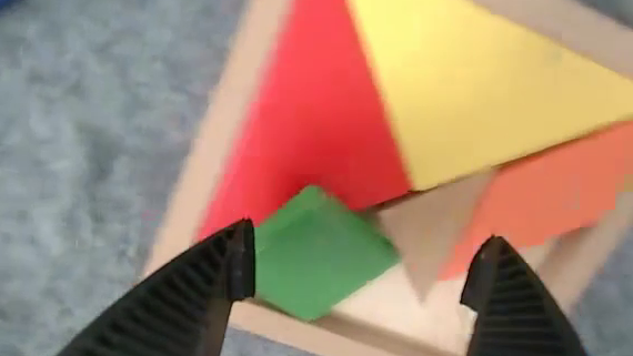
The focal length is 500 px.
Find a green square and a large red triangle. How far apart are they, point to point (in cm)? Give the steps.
Green square: pixel (318, 252), depth ≈ 13.4 cm
Large red triangle: pixel (307, 118), depth ≈ 13.0 cm
Difference in the image plane ≈ 3.6 cm
Depth difference = 13.4 - 13.0 = 0.4 cm
Straight-line distance = sqrt(difference in the image plane^2 + depth difference^2) = sqrt(3.6^2 + 0.4^2) = 3.6 cm
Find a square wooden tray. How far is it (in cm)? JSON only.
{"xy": [219, 129], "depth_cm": 13.1}
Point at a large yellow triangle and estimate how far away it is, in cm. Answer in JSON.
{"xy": [466, 78], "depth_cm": 12.7}
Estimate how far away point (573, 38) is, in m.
0.12
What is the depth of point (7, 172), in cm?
14.3
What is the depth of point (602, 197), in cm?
13.9
